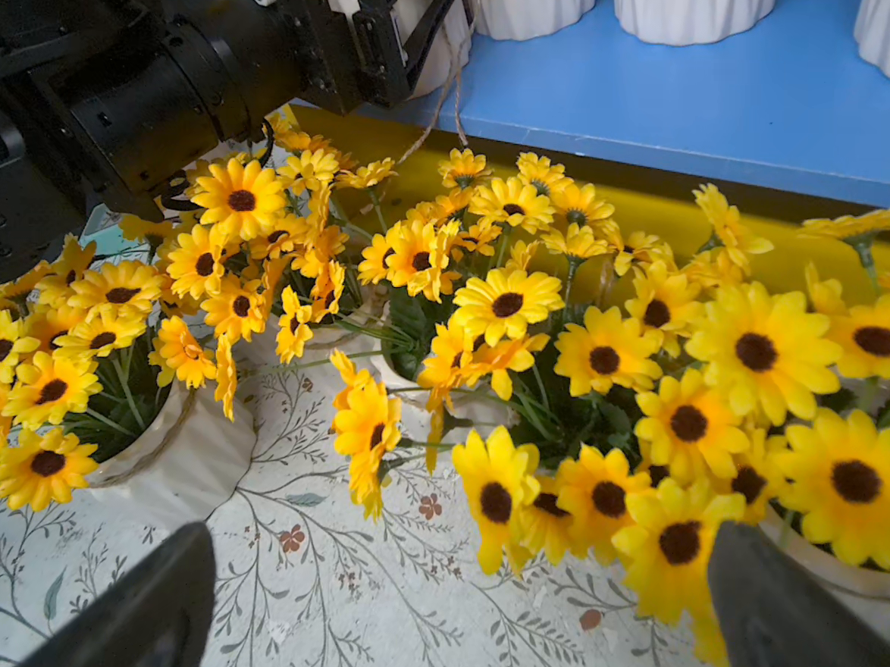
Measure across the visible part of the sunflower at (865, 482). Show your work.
Real size ≈ 3.8 cm
Edge pixels: (837, 558), (887, 427)
Size in the image = √((887 − 837)² + (558 − 427)²) = 140 px
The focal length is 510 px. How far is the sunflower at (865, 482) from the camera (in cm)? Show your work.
Distance = focal length × real size / size in the image = 510 × 3.8 / 140 = 13.8 cm
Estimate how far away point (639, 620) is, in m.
0.246
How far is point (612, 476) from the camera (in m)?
0.164
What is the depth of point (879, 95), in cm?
23.2
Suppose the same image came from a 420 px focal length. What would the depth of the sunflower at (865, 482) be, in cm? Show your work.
Distance = focal length × real size / size in the image = 420 × 3.8 / 140 = 11.4 cm
